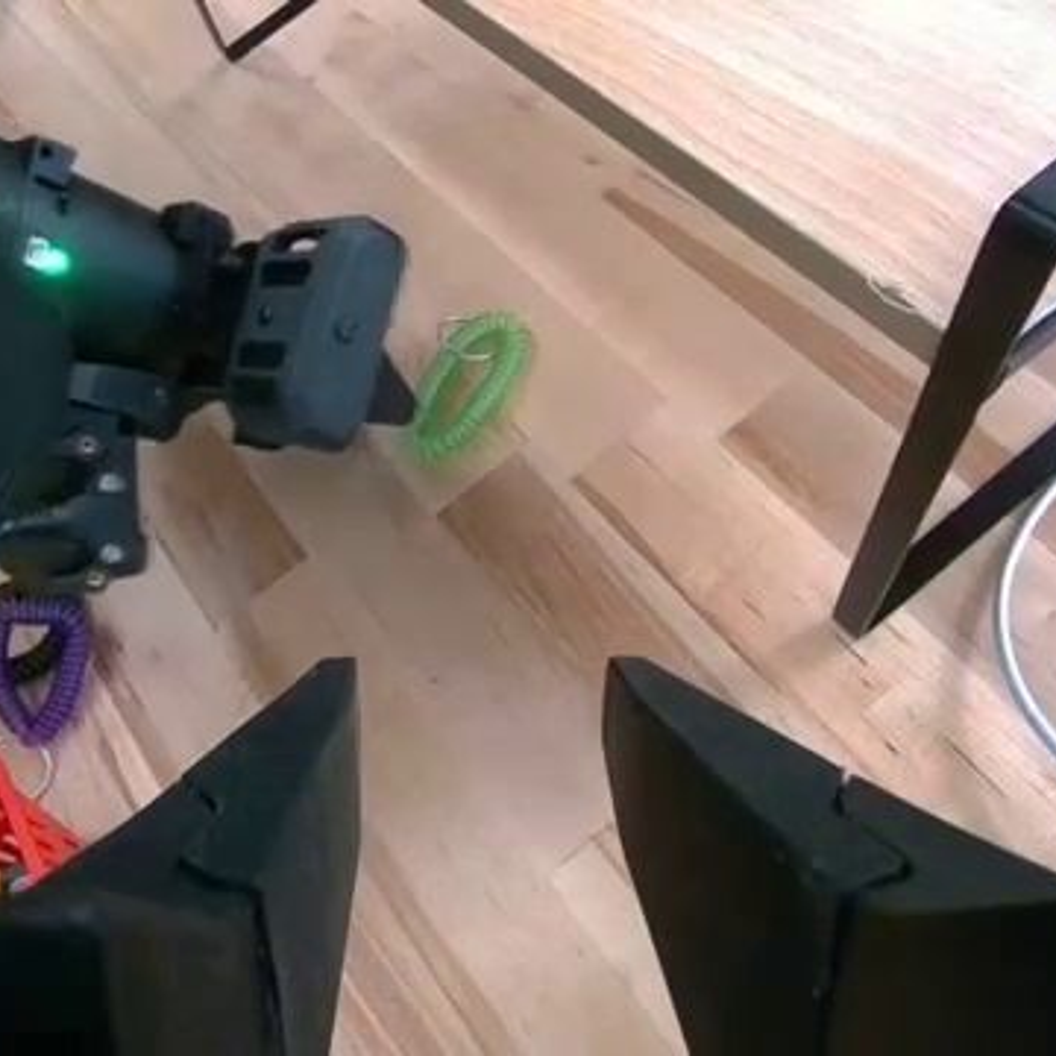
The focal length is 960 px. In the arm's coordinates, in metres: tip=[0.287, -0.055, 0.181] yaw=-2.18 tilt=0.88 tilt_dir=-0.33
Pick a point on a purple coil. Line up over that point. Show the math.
Purple coil: at (39, 661)
Going straight down, the gripper lands at: (657, 885)
Offset right in the image ≈ -0.212 m
Offset up in the image ≈ 0.082 m
Image right, in the arm's axes = (cos(yaw), sin(yaw)) = (cos(-2.18), sin(-2.18)) = (-0.572, -0.820)
Image up, in the arm's axes = (-sin(yaw), cos(yaw)) = (0.820, -0.572)
Move = offset right × image right + offset up × image up = -0.212 × (-0.572, -0.820) + 0.082 × (0.820, -0.572) = (0.189, 0.127) m
New position = tip + move = (0.287, -0.055) + (0.189, 0.127) = (0.476, 0.072) m
Length of the move = √(0.189² + 0.127²) = 0.228 m
Already lined up (within 0.02 m)? 0.228 ≥ 0.02, so no
